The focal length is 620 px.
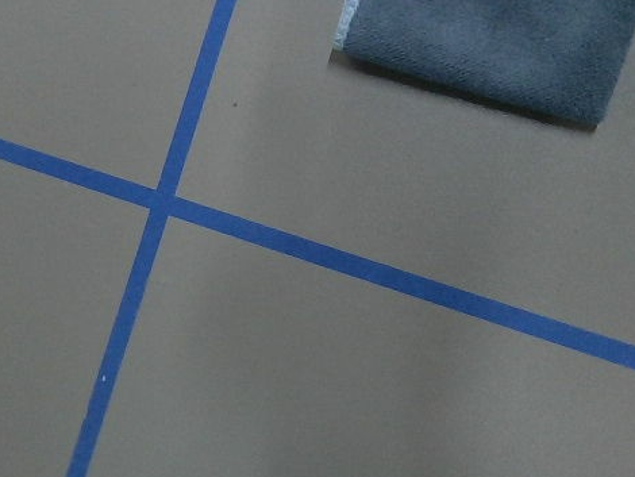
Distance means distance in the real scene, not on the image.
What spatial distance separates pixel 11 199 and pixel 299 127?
0.154 metres

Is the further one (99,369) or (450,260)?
(99,369)

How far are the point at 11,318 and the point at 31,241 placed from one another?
0.041m

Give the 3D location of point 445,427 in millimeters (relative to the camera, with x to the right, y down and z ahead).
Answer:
(58, 86, 290)

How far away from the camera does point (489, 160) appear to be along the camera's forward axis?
283mm

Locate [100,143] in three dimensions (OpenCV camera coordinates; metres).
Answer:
(-0.109, -0.048, 0.313)

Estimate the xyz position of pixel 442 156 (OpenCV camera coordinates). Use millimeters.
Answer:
(58, -38, 286)

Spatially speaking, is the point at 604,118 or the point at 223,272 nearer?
the point at 604,118

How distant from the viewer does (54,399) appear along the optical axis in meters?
0.320

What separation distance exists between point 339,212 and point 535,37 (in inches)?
4.59

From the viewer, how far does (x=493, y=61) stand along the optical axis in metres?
0.271

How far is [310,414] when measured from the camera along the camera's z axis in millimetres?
299

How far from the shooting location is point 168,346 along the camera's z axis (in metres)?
0.310

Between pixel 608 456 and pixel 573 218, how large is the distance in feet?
0.345

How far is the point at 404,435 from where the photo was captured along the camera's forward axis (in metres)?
0.293

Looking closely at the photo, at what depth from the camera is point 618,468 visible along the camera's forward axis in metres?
0.278

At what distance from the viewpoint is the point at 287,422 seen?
301 mm

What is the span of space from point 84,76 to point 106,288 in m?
0.108

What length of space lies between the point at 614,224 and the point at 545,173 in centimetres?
3.7

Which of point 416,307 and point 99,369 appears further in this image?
point 99,369

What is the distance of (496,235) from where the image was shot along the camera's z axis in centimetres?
28.4
